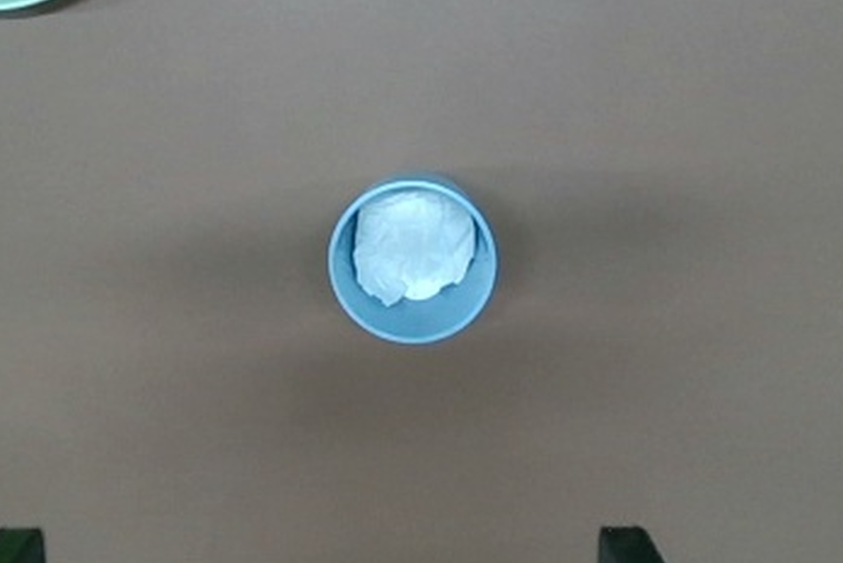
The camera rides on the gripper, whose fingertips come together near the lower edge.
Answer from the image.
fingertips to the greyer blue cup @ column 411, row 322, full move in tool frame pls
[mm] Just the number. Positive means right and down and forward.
[24, 33, 324]

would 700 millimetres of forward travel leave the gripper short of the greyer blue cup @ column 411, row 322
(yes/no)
No.

